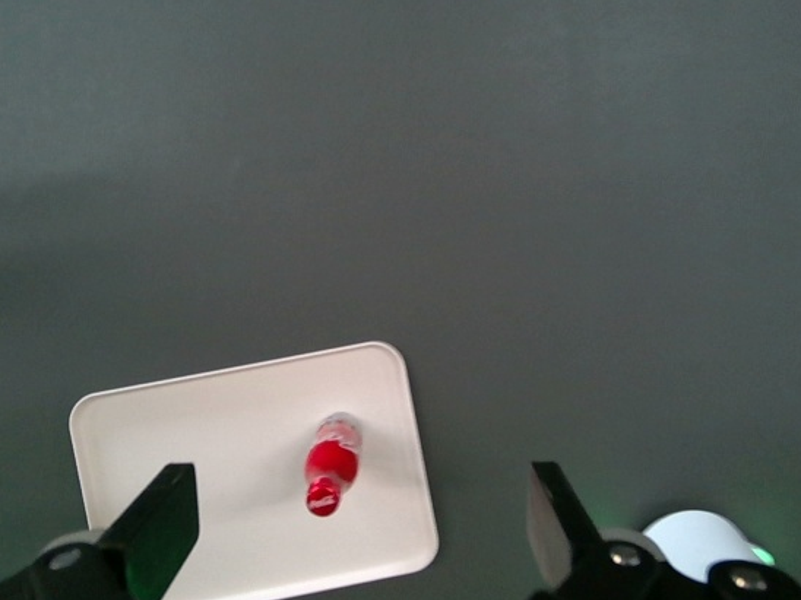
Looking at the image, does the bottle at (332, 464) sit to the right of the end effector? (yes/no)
No.
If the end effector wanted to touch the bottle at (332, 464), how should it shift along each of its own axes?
Left by 45 mm / down by 156 mm / forward by 329 mm.
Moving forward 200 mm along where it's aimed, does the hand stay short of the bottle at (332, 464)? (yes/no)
Yes.
